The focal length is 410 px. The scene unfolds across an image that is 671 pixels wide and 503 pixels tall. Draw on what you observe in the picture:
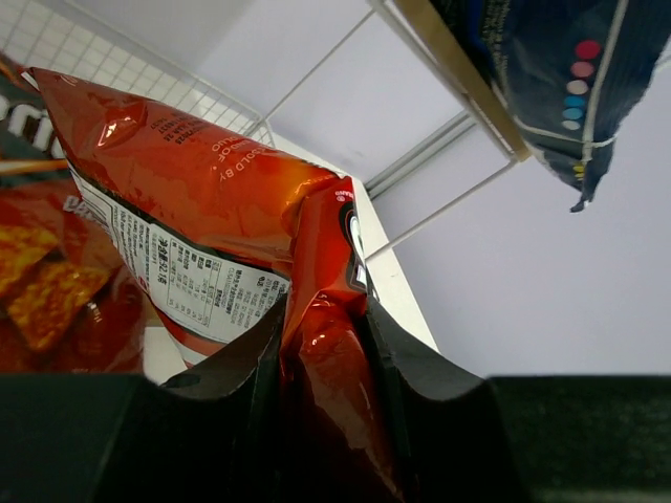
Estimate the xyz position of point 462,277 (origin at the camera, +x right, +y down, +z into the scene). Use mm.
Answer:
(222, 39, 722)

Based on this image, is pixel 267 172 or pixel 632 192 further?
pixel 632 192

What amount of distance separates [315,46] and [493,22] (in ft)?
1.435

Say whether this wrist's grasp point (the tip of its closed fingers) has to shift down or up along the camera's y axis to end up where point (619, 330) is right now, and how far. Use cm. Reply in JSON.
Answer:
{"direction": "down", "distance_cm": 8.8}

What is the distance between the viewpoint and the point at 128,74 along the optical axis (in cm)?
40.7

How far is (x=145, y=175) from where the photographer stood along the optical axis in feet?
0.472

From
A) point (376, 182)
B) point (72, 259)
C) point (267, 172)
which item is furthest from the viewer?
point (376, 182)

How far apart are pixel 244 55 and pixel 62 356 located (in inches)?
16.63

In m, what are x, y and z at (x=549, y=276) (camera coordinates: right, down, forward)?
(0.335, 0.033, 0.640)

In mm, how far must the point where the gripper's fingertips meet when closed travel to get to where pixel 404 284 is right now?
543

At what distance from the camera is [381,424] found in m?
0.080

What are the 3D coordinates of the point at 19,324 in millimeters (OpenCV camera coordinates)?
(-144, 31, 183)

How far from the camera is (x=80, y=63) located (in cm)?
36.2

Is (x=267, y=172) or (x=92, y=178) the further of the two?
(x=92, y=178)

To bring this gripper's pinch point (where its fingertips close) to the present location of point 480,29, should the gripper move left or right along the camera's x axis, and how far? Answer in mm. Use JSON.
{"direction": "right", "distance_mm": 52}

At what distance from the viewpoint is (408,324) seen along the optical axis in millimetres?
606

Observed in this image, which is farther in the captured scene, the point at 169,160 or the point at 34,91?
the point at 34,91

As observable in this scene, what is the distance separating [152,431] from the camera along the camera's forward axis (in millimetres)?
40

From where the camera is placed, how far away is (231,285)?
14.6cm

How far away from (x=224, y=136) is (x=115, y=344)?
0.141m

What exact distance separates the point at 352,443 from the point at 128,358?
7.46 inches

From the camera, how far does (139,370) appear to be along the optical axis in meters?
0.229

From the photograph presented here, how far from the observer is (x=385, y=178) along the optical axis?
2.732ft

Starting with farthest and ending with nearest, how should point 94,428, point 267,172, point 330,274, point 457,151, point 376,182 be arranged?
point 376,182
point 457,151
point 267,172
point 330,274
point 94,428

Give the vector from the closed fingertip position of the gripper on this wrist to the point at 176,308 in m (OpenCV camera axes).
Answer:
(-0.062, 0.002, 0.012)

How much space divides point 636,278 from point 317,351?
0.647 meters

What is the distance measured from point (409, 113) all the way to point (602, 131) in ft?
1.935
